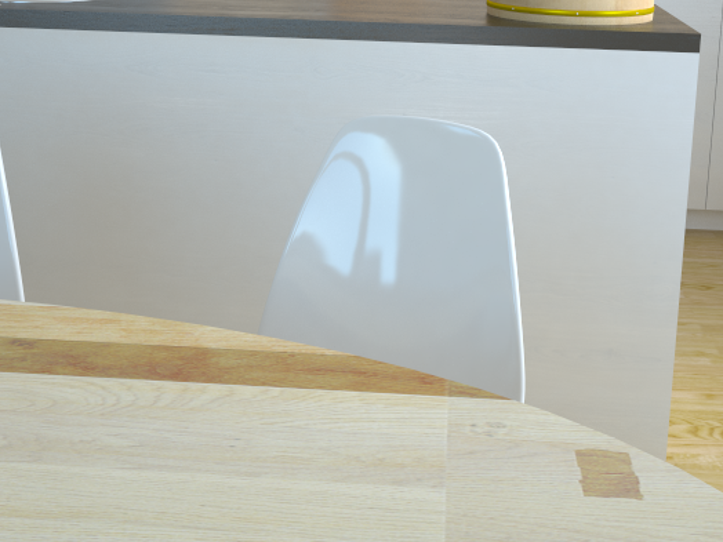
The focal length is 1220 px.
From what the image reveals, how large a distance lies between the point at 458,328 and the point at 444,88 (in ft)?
2.92

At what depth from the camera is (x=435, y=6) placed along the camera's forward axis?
2.84 meters

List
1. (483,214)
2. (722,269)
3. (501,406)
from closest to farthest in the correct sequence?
(501,406), (483,214), (722,269)

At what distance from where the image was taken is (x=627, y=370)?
2.70 meters

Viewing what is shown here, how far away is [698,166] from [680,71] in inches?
76.8

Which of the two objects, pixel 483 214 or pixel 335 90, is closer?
pixel 483 214

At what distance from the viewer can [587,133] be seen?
2.55 metres

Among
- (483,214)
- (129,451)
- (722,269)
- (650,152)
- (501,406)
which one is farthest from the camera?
(722,269)

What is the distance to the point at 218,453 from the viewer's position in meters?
1.15

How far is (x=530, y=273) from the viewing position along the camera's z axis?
2651 millimetres

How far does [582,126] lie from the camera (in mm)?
2542

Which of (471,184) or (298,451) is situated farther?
(471,184)

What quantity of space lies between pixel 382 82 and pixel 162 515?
163 cm

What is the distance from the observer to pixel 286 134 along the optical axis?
260 centimetres

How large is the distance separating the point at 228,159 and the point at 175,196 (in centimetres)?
15

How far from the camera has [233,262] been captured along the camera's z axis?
2.70 m

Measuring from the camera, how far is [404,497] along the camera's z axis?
108 centimetres

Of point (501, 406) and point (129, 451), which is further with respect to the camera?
point (501, 406)

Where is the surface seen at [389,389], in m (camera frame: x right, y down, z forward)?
(0.03, 0.12, 1.29)

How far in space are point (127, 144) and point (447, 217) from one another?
1071 mm

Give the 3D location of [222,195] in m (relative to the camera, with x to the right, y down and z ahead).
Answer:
(-0.30, -0.16, 2.65)

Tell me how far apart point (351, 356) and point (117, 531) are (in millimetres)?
419

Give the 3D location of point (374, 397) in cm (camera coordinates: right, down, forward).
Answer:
(1, 13, 127)
